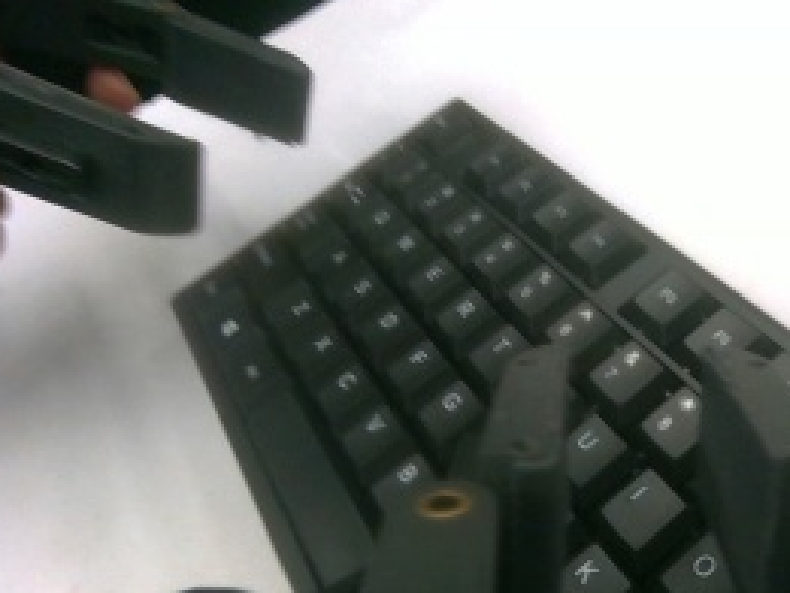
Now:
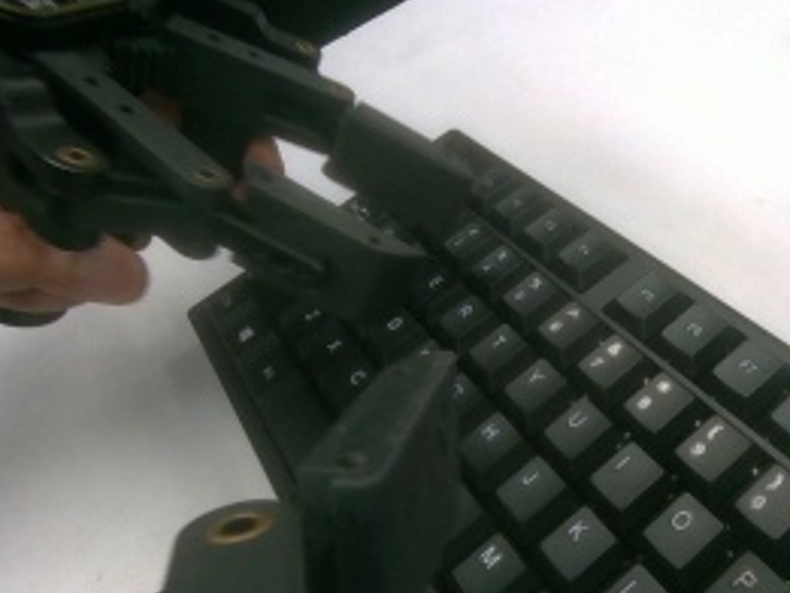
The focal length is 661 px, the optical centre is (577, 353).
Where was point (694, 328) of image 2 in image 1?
[722, 336]
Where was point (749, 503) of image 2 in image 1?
hidden
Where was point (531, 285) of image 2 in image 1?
[539, 281]
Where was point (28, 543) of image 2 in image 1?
[2, 548]
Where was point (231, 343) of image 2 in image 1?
[214, 336]
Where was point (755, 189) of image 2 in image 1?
[789, 170]
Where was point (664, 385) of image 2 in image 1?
[687, 403]
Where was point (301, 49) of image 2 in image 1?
moved
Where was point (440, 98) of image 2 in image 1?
[444, 62]
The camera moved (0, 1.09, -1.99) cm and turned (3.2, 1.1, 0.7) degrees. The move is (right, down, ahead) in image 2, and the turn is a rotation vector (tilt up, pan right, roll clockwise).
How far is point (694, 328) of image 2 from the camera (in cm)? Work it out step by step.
In image 1: (722, 336)
Lens distortion: small
Without the rotation = (722, 336) rotated by (-3.2, -1.1, -0.7) degrees = (709, 371)
Shift in y = 371 - 328 = 43 px
Pixels from centre = 371 - 353 = 18 px
Depth = (focal length × move down - pixels from centre × move ahead) / shift = (661 × 1.09 - 18 × (-1.99)) / 43 = (720.49 - (-35.82)) / 43 = 756.31 / 43 = 17.6 cm
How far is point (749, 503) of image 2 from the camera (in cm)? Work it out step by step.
In image 1: hidden, so can't triangulate
Estimated depth ≈ 14.3 cm
